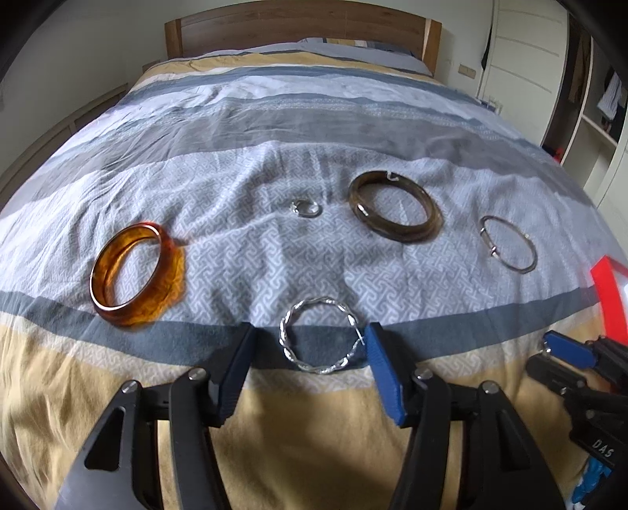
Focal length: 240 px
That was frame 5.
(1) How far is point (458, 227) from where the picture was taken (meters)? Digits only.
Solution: 0.171
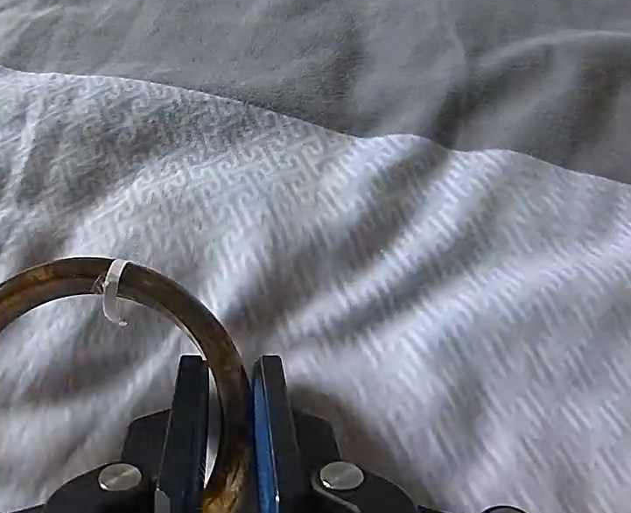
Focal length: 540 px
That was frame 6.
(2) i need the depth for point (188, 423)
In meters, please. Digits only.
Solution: 0.095
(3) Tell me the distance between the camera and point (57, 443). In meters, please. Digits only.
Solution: 0.114
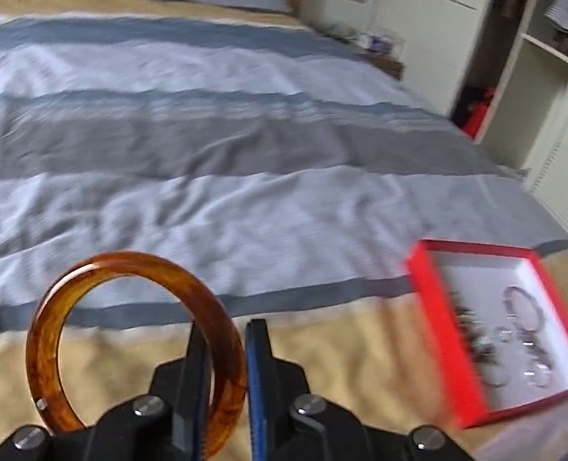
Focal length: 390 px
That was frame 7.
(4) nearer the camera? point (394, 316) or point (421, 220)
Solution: point (394, 316)
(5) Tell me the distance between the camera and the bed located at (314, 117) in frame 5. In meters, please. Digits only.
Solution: 0.288
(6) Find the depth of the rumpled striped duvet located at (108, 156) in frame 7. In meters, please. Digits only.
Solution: 0.440
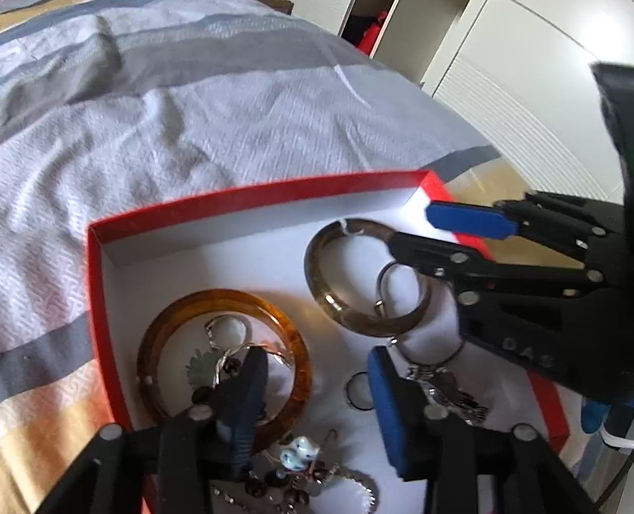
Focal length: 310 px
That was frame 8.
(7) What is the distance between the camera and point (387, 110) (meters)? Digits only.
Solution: 0.298
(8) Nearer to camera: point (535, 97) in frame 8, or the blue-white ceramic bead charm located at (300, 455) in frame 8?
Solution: blue-white ceramic bead charm located at (300, 455) in frame 8
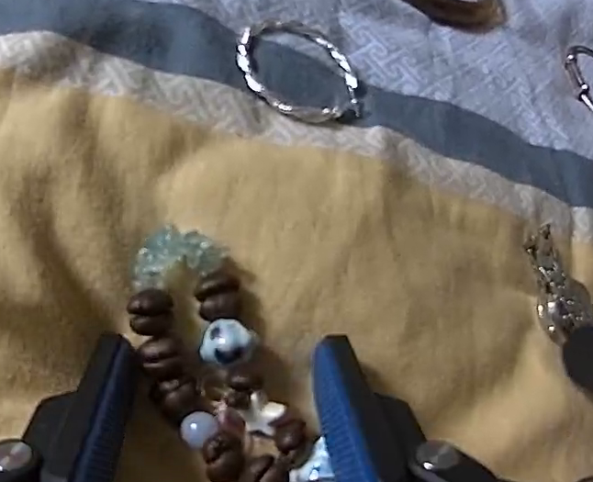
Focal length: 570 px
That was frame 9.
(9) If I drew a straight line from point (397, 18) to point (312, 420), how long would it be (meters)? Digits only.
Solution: 0.157
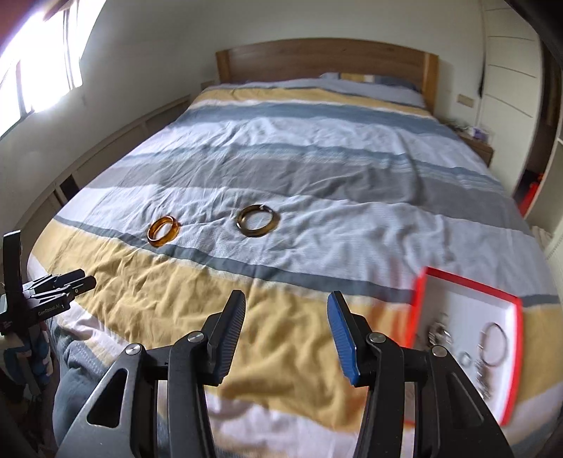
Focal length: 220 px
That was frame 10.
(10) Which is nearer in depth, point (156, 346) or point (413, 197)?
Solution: point (156, 346)
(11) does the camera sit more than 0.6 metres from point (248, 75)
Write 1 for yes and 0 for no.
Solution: 1
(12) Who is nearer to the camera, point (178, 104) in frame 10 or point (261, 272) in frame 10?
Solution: point (261, 272) in frame 10
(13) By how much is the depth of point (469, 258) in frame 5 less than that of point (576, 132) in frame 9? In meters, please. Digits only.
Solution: 0.068
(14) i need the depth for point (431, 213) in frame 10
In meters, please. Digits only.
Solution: 0.366
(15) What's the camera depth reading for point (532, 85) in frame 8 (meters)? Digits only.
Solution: 0.676
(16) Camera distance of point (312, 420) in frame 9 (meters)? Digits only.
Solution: 0.112
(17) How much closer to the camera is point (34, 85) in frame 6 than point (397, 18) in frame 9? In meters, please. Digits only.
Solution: 0.033
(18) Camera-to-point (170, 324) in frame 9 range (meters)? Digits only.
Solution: 0.112
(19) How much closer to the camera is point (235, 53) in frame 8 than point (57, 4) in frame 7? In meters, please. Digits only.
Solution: 0.691
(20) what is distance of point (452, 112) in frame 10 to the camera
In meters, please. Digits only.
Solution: 1.197
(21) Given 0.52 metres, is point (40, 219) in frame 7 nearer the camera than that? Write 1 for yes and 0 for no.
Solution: 1
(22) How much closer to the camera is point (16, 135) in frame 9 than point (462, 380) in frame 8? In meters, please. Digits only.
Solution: 0.042
